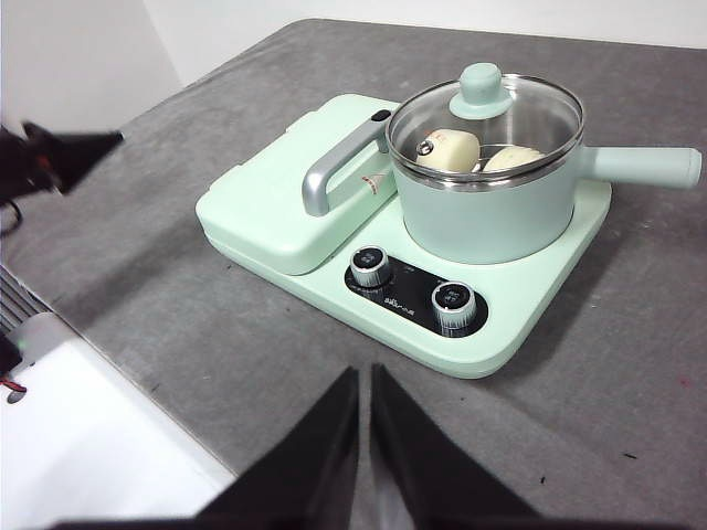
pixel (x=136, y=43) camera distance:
149 centimeters
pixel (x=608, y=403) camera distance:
37 centimeters
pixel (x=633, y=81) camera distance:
66 centimeters
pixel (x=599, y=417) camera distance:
37 centimeters
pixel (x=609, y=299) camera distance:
43 centimeters
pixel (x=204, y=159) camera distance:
76 centimeters
